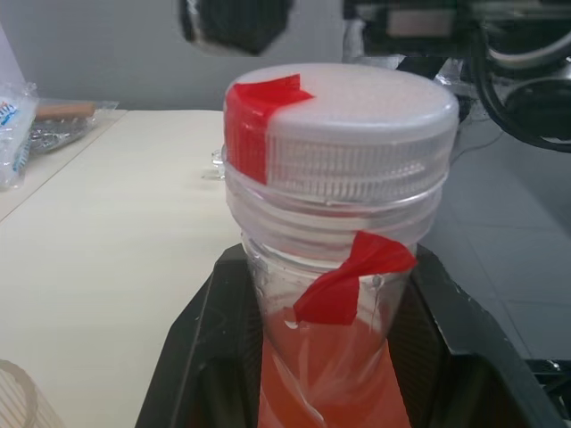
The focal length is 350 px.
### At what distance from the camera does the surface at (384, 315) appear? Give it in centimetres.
6.8 centimetres

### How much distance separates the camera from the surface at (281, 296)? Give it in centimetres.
6.5 centimetres

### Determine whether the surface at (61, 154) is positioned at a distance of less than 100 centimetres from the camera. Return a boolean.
true

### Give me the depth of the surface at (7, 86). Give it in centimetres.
42.2 centimetres

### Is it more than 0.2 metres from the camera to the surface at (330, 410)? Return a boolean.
false

